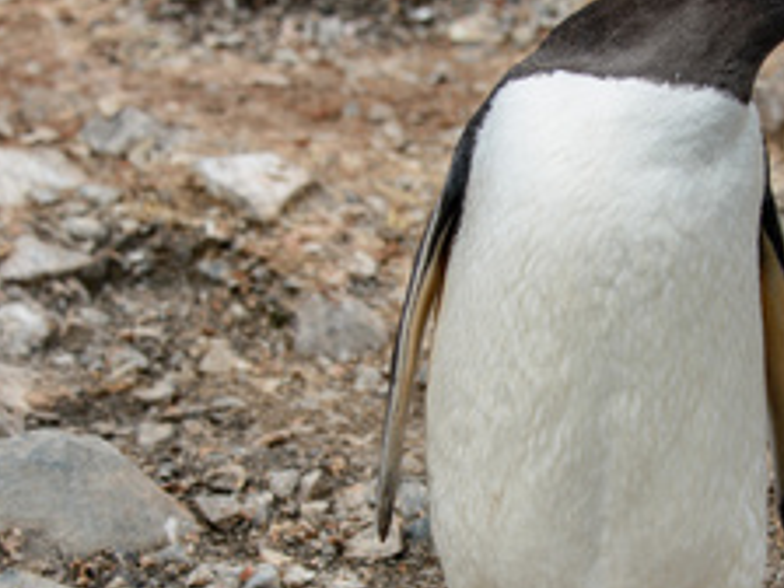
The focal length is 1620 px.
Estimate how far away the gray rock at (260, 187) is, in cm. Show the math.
Opposite edges: (199, 158), (286, 208)
Actual size ~ 30.5 cm
Size in the image = sqrt((286 - 199)**2 + (208 - 158)**2) = 100 px
Distance = focal length * actual size / size in the image = 1620 * 30.5 / 100 = 494.1 cm
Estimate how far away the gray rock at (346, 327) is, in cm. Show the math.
Opposite edges: (291, 330), (389, 337)
Actual size ~ 27.3 cm
Size in the image = sqrt((389 - 291)**2 + (337 - 330)**2) = 98 px
Distance = focal length * actual size / size in the image = 1620 * 27.3 / 98 = 451.3 cm
